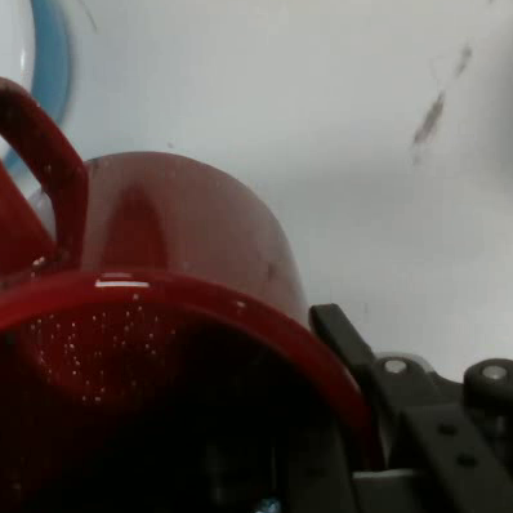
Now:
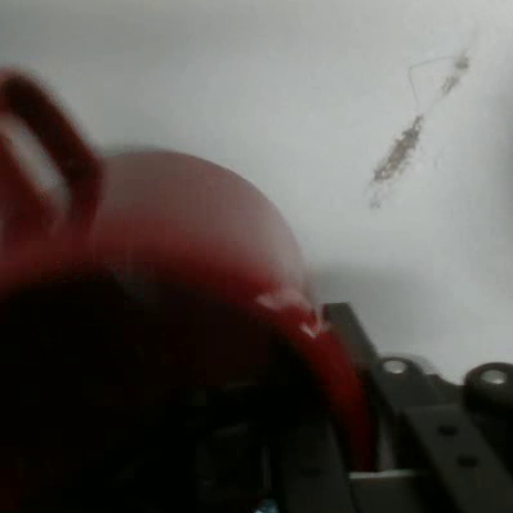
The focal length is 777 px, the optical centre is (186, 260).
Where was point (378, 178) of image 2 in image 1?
[417, 140]
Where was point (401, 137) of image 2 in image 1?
[430, 109]
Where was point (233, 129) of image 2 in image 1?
[312, 120]
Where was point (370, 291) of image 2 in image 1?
[421, 226]
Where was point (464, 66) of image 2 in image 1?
[469, 54]
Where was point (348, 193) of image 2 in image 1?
[396, 155]
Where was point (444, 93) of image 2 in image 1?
[456, 75]
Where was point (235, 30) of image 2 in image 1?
[307, 54]
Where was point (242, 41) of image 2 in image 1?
[313, 61]
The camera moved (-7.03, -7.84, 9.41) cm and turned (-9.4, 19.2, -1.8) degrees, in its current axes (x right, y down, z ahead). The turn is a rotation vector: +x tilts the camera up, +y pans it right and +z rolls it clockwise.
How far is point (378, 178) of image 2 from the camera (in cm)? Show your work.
Same point in image 1: (417, 140)
Lens distortion: small
Without the rotation = (417, 140) rotated by (9.4, -19.2, 1.8) degrees = (159, 15)
Disparity in x = 159 - 378 = -219 px
Pixels from centre = 159 - 186 = -27 px
Depth = (focal length * move right - pixels from centre * move ahead) / disparity = (777 * (-7.03) - (-27) * 9.41) / (-219) = (-5462.31 - (-254.07)) / (-219) = -5208.24 / (-219) = 23.8 cm
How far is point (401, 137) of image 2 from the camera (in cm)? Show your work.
Same point in image 1: (430, 109)
Lens distortion: small
Without the rotation = (430, 109) rotated by (9.4, -19.2, 1.8) degrees = (173, -15)
Disparity in x = 173 - 401 = -228 px
Pixels from centre = 173 - 186 = -13 px
Depth = (focal length * move right - pixels from centre * move ahead) / disparity = (777 * (-7.03) - (-13) * 9.41) / (-228) = (-5462.31 - (-122.33)) / (-228) = -5339.98 / (-228) = 23.4 cm
